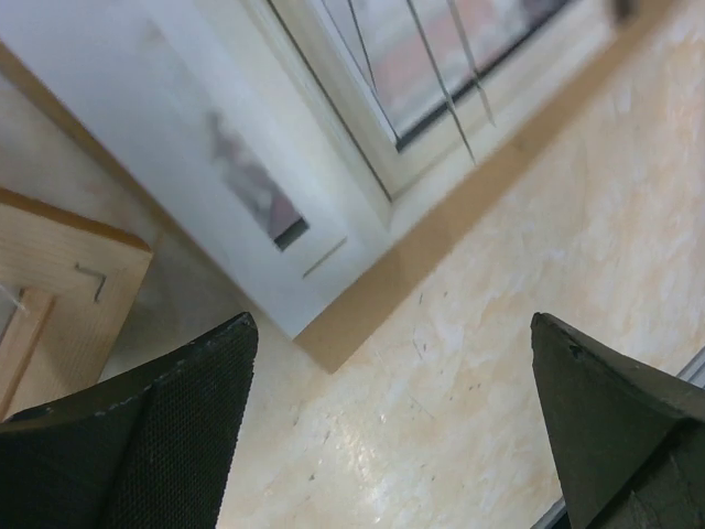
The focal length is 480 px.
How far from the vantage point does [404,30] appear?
0.499ft

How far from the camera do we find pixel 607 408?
93 millimetres

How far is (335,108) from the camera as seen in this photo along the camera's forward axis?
0.147 meters

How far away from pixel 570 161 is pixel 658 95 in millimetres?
81

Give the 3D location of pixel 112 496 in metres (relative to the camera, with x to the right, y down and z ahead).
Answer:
(-0.036, 0.035, 0.075)

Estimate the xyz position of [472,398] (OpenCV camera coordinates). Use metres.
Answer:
(0.058, 0.065, 0.228)

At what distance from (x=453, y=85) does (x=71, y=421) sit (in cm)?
15.2

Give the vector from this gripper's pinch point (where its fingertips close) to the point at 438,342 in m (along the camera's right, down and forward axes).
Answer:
(0.025, 0.014, 0.056)

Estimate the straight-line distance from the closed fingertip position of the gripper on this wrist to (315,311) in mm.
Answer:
31

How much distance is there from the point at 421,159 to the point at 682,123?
205mm

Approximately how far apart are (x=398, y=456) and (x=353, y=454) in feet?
0.085

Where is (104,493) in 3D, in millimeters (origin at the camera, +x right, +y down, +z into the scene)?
(-37, 34, 73)

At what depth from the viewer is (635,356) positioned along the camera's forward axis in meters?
0.314

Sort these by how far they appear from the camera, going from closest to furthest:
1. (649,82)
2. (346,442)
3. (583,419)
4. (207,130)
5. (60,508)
(60,508), (583,419), (207,130), (346,442), (649,82)

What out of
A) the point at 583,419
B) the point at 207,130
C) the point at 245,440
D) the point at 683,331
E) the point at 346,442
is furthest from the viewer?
the point at 683,331

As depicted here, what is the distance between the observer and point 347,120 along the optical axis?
0.493 ft

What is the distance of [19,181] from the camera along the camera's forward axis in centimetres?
11.5

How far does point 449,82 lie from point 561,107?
0.070m

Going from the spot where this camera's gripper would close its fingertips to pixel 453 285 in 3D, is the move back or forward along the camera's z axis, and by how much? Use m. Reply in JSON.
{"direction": "forward", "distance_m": 0.051}

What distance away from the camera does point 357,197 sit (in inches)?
6.31

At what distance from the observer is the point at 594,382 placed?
0.099 meters

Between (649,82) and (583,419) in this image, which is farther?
(649,82)

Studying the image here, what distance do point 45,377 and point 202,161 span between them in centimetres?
6.3

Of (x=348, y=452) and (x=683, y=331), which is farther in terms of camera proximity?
(x=683, y=331)

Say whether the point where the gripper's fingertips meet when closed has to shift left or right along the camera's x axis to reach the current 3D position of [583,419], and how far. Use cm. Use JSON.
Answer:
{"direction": "right", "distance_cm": 4.0}

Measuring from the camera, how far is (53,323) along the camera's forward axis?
4.33 inches

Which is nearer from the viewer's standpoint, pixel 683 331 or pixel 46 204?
pixel 46 204
